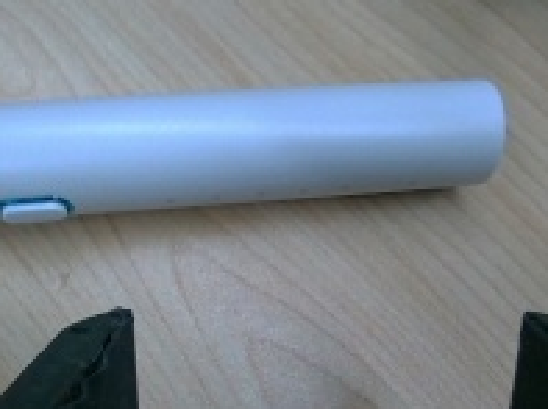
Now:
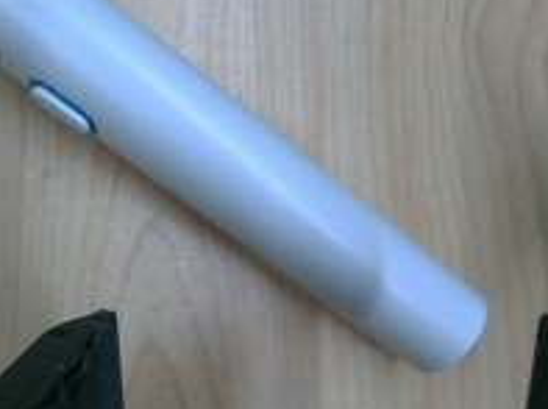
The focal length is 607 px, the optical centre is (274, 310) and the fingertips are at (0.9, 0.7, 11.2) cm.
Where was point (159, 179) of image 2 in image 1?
[151, 202]
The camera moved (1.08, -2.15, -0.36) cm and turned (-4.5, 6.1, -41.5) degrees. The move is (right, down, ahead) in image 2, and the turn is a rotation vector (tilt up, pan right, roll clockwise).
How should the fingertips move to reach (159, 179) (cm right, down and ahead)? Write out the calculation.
Same point in image 1: (151, 202)
Lens distortion: small
With the camera's turn undone = (151, 202) rotated by (4.5, -6.1, 41.5) degrees = (209, 73)
Parallax in y = 73 − 179 = -106 px
Pixels from centre = 73 − 310 = -237 px
Depth = (focal length × move down − pixels from centre × move ahead) ÷ parallax = (607 × (-2.15) − (-237) × (-0.36)) ÷ (-106) = (-1305.05 − 85.32) ÷ (-106) = -1390.37 ÷ (-106) = 13.1 cm
Right of the camera = (x − centre x) × depth ÷ focal length = (159 − 274) × 13.1 ÷ 607 = -2.5 cm
Down from the camera = (y − centre y) × depth ÷ focal length = (179 − 310) × 13.1 ÷ 607 = -2.8 cm
Offset = (right, down, depth) − fingertips = (-2.5, -2.8, 13.1) − (0.9, 0.7, 11.2) = (-3.4, -3.5, 1.9) cm
Between the fingers? no
